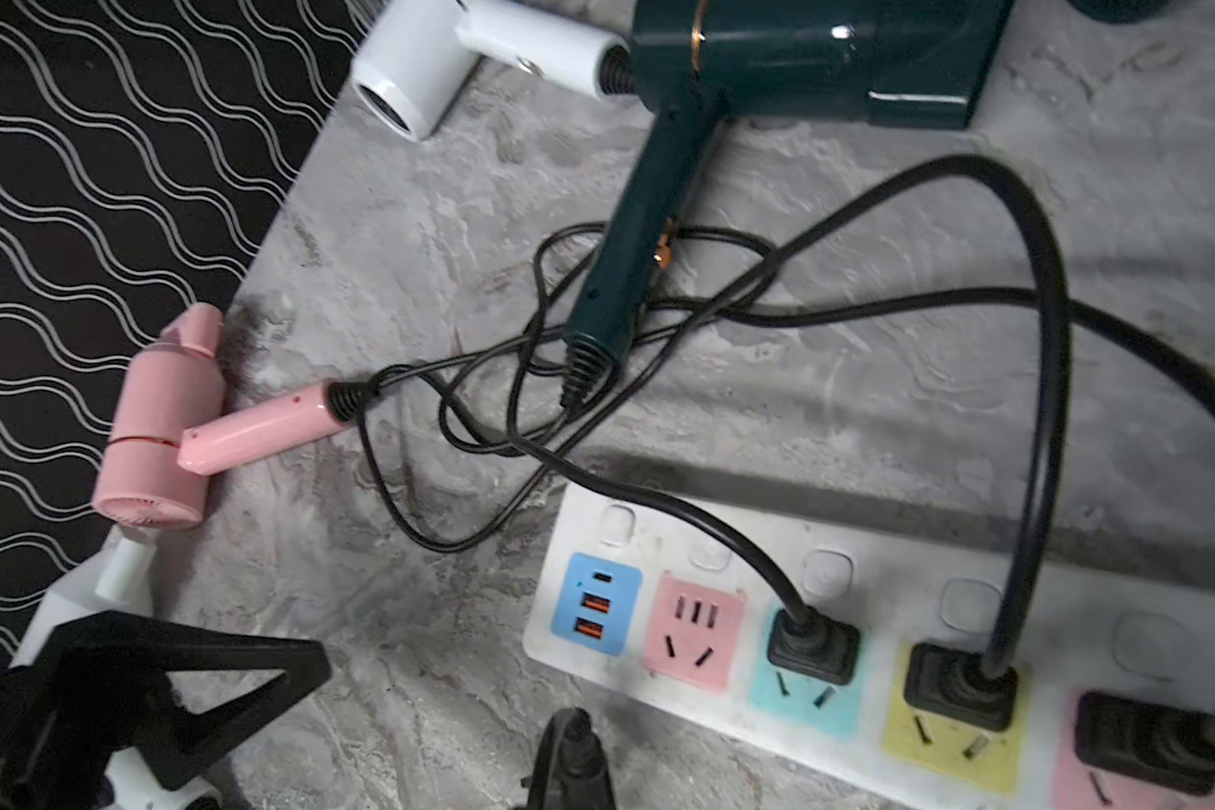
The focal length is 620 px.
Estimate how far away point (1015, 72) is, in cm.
26.4
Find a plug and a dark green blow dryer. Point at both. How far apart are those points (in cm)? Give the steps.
Plug: at (947, 688), depth ≈ 18.0 cm
Dark green blow dryer: at (795, 35), depth ≈ 26.8 cm
Difference across the image ≈ 23.9 cm
Depth difference = 26.8 - 18.0 = 8.8 cm
Total distance = √(difference across the image² + depth difference²) = √(23.9² + 8.8²) = 25.5 cm
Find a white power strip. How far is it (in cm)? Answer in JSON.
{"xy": [649, 600], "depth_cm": 24.1}
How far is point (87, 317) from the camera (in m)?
0.510
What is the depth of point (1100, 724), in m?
0.164
